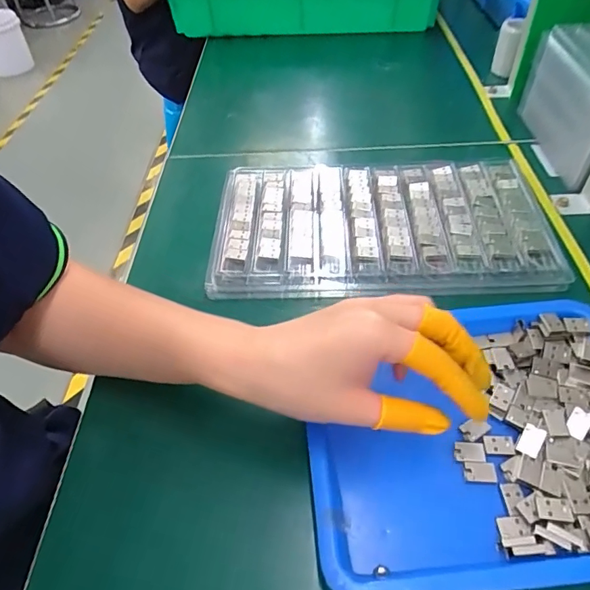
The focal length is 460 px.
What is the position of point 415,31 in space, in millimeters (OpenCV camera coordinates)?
(201, -440, 776)

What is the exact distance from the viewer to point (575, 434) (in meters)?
0.285

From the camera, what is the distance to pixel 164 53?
1055 millimetres

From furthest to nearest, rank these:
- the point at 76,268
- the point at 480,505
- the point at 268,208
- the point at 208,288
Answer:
1. the point at 268,208
2. the point at 208,288
3. the point at 76,268
4. the point at 480,505

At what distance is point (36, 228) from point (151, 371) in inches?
4.69

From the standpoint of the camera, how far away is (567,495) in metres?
0.260

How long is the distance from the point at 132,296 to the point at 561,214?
15.45 inches

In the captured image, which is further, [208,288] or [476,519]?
[208,288]

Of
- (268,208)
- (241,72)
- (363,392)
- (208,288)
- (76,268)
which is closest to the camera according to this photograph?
(363,392)

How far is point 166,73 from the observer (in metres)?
1.126

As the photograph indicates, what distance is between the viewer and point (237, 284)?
0.391 metres

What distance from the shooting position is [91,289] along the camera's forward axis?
1.058 ft

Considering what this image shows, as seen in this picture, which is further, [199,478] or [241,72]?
[241,72]

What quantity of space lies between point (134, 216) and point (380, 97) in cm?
128.6

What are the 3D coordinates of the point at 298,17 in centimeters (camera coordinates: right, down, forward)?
(0.6, -46.7, 78.4)

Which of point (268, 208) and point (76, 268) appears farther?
point (268, 208)

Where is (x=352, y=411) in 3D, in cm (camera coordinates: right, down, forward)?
(3.1, 6.3, 24.9)

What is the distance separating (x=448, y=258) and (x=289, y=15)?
0.610m

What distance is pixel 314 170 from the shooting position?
0.469 meters

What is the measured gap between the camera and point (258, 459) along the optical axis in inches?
14.22

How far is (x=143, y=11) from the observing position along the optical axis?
1.026 metres

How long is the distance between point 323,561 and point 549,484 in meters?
0.139

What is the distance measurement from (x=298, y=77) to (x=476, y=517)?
656 millimetres
